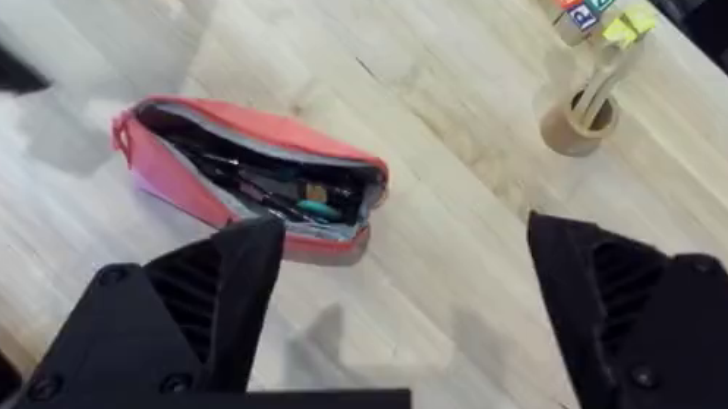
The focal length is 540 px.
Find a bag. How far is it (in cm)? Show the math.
Position in the image: (243, 176)
Edge pixels: (118, 116), (368, 221)
Span in the image = sqrt((368 - 118)**2 + (221 - 116)**2) = 271 px
True span ~ 22.0 cm
Depth = focal length * true span / span in the image = 540 * 22.0 / 271 = 43.8 cm
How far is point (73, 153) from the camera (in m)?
0.488
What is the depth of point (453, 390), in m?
0.495
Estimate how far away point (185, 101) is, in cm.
42.5
